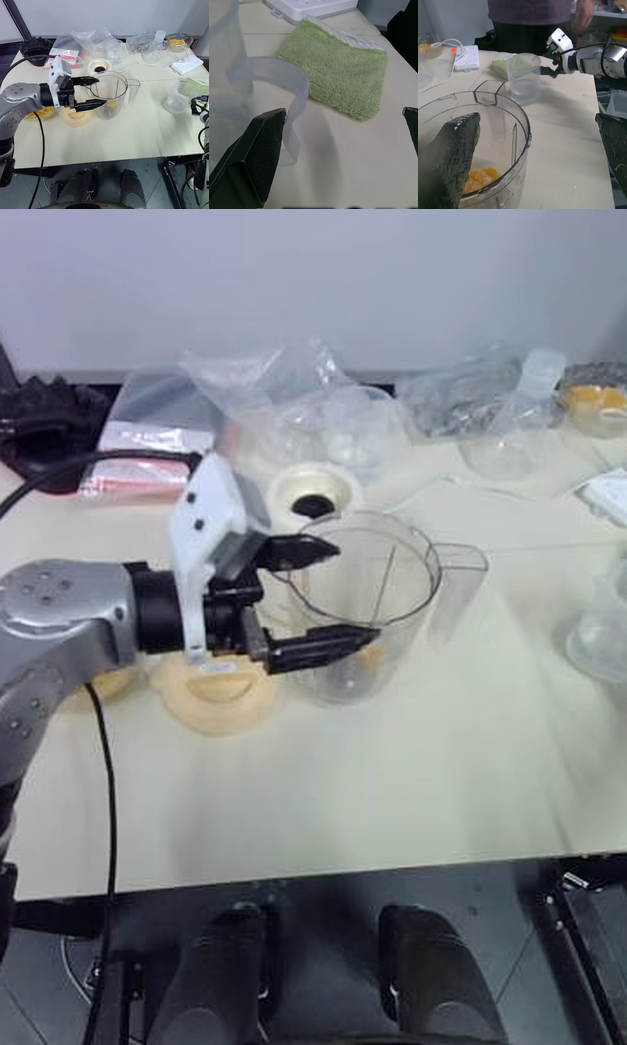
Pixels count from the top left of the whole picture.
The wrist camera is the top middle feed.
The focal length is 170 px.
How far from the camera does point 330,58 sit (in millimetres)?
201

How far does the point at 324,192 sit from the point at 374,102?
0.373 feet

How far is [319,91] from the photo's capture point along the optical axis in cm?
17.6

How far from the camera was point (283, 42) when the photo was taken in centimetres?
24.3

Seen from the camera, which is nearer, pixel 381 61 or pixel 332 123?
pixel 332 123

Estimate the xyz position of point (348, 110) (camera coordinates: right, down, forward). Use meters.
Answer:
(0.037, 0.006, 0.181)

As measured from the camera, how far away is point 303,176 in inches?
5.27

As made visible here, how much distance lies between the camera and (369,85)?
205 millimetres

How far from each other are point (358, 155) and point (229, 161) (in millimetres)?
123

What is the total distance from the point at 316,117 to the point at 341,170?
5.5 centimetres

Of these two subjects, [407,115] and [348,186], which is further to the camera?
[348,186]

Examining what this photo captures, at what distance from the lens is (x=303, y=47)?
0.200m

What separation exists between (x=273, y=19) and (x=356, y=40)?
13.8 centimetres

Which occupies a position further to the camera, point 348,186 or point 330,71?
point 330,71

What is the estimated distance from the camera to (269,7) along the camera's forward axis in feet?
0.981

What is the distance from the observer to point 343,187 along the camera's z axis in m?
0.135

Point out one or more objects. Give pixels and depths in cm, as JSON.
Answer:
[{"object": "green cloth", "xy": [338, 83], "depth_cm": 18.5}]

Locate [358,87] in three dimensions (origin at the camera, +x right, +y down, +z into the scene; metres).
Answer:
(0.052, -0.019, 0.196)
